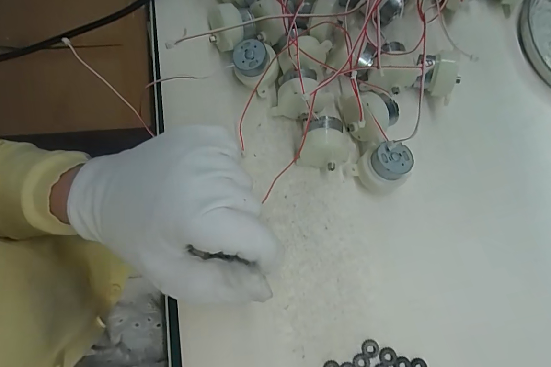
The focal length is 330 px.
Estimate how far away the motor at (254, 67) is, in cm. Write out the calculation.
Opposite edges: (233, 48), (275, 80)
True span ≈ 3.8 cm
Span in the image = √((275 − 233)² + (80 − 48)²) = 53 px
Depth = focal length × true span ÷ span in the image = 330 × 3.8 ÷ 53 = 23.7 cm
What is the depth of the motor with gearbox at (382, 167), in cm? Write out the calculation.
Opposite edges: (364, 187), (407, 147)
True span ≈ 4.0 cm
Span in the image = √((407 − 364)² + (187 − 147)²) = 59 px
Depth = focal length × true span ÷ span in the image = 330 × 4.0 ÷ 59 = 22.4 cm
